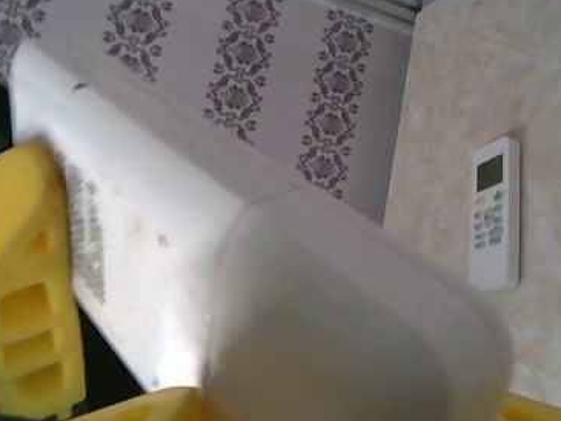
Query: what is distance between point column 355, row 179 and the wall at pixel column 294, row 105
Result: about 128 mm
Query: What's the depth of the wall at pixel column 294, row 105 in this frame?
Result: about 792 mm
Query: Compute the depth of point column 286, row 149 in camera coordinates.
Result: about 785 mm
Query: Find the depth of point column 23, row 149.
Result: about 125 mm
Query: Depth to point column 311, row 321, please.
Result: about 73 mm
Query: Is point column 300, row 346 less than 40 mm from the camera?
Result: no
Query: Depth estimate for point column 355, row 179, please.
Result: about 806 mm
